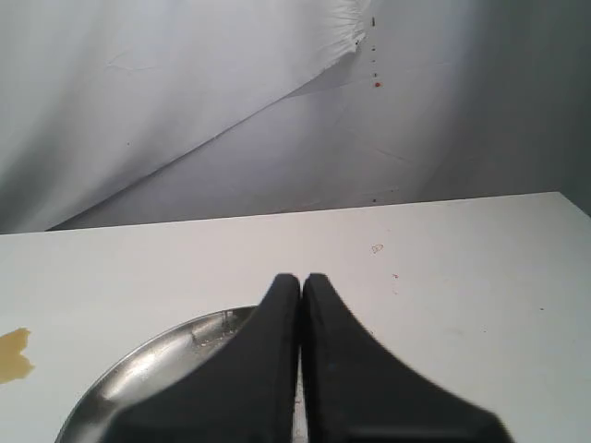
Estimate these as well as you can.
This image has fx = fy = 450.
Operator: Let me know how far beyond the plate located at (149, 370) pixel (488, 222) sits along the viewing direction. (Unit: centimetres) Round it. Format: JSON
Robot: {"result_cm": 20}
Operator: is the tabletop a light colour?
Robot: yes, the tabletop is white or close to it.
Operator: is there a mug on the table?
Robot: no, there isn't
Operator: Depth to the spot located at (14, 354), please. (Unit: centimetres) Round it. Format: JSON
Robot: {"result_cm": 48}
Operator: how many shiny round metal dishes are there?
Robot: just one
